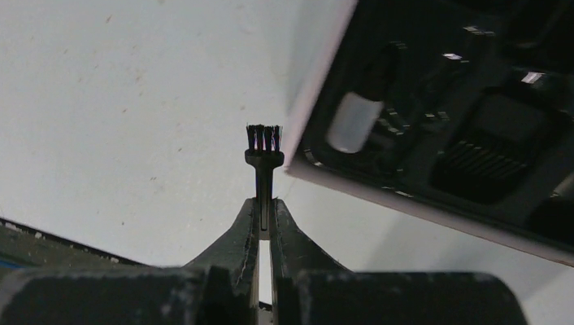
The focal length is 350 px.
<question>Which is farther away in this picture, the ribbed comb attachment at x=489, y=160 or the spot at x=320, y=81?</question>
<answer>The ribbed comb attachment at x=489, y=160</answer>
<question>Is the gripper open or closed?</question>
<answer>The gripper is closed around a thin black brush-like tool.</answer>
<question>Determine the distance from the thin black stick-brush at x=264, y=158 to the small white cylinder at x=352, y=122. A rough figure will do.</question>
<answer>Approx. 3 in</answer>
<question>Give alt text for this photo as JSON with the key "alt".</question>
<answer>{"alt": "A black gripper holds a thin black brush-like tool above a speckled white surface, beside a pale-edged box with black compartments."}</answer>
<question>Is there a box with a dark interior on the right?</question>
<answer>Yes, there is.</answer>
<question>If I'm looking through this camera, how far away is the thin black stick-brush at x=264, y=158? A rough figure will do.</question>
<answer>Approx. 5 in</answer>
